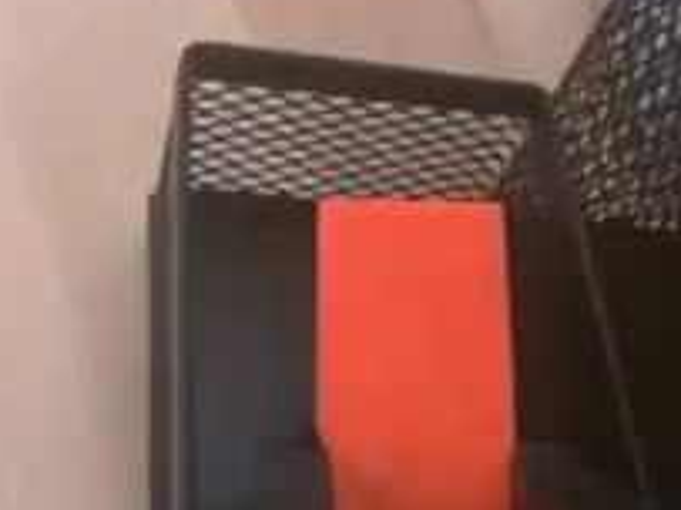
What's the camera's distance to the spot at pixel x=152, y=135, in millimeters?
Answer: 184 mm
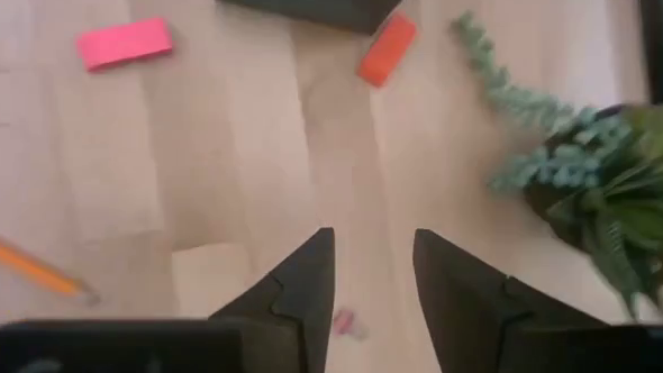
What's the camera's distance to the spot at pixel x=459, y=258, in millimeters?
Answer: 82 mm
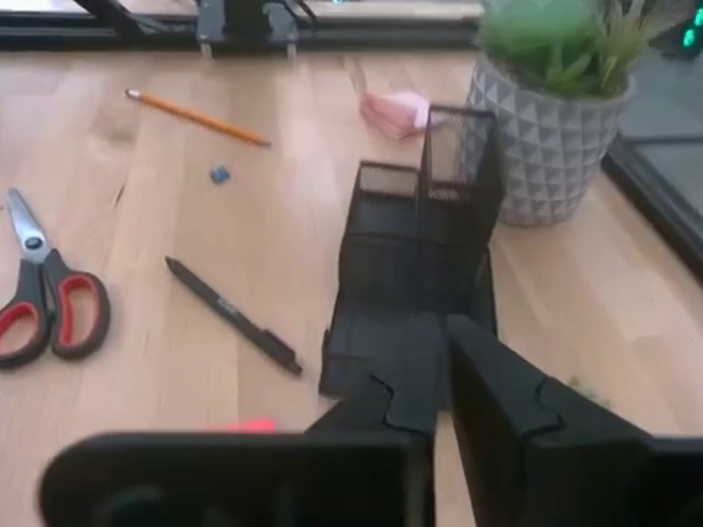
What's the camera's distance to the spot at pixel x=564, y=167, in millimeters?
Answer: 373 mm
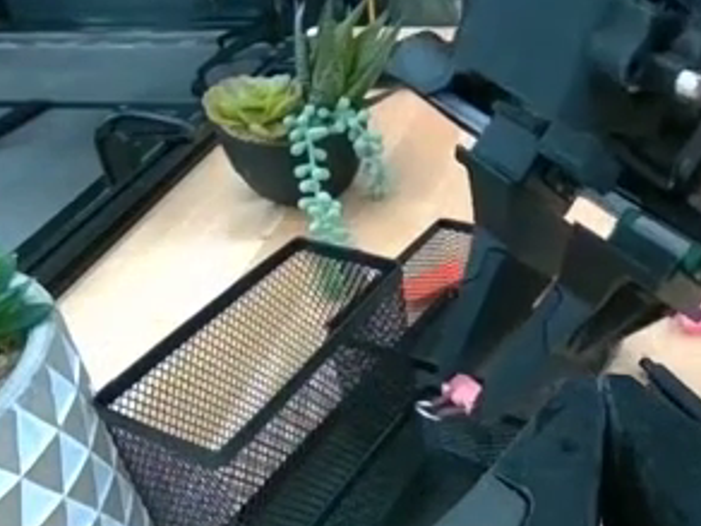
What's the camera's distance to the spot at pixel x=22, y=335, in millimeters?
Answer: 254 mm
